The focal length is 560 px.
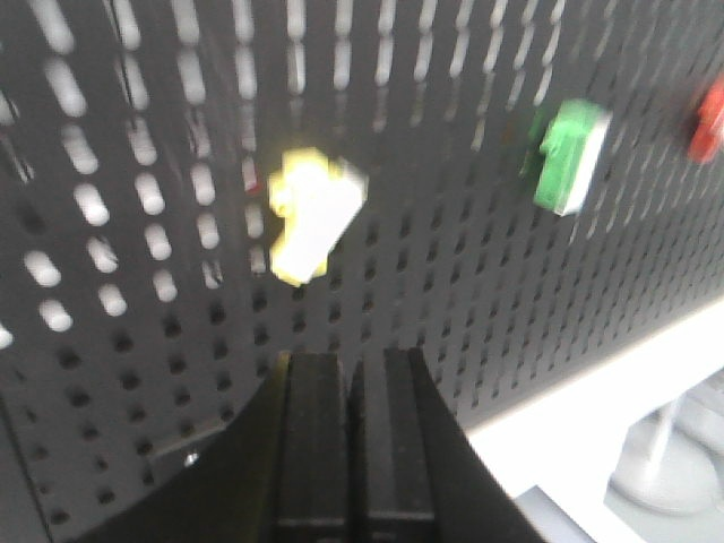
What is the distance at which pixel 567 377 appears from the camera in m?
0.364

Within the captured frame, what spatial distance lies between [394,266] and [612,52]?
0.138m

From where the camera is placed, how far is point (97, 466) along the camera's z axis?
0.654 feet

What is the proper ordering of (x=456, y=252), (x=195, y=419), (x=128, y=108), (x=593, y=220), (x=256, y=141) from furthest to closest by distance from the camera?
(x=593, y=220), (x=456, y=252), (x=195, y=419), (x=256, y=141), (x=128, y=108)

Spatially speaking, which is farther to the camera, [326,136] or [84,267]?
[326,136]

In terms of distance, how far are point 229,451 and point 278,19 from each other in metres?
0.130

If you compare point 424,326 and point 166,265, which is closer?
point 166,265

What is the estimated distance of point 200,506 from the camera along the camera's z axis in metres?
0.064

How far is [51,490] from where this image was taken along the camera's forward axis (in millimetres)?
195

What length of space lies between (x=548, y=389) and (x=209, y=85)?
28.9 cm

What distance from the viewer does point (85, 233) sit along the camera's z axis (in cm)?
16.3

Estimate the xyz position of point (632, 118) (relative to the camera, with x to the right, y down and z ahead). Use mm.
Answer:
(141, -65, 280)

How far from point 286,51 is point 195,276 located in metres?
0.079

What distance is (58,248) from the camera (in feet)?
0.527

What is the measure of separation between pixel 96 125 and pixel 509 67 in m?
0.152

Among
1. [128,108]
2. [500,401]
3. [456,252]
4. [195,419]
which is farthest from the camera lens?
[500,401]

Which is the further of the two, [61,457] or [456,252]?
[456,252]

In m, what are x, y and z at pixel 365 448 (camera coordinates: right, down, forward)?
(0.002, 0.028, 0.079)

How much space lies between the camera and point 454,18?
0.643 ft

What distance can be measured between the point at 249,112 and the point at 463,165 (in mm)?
96

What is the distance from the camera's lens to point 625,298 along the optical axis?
0.352 meters

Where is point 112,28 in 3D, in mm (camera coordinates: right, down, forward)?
(-61, -56, 144)

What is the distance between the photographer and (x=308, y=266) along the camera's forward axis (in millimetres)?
190
